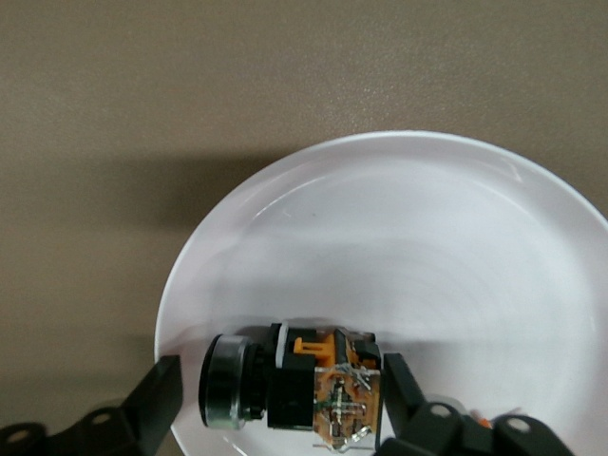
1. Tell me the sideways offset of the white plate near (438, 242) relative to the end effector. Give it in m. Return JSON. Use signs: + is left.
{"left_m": -0.062}
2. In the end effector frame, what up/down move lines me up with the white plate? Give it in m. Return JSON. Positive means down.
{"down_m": -0.057}
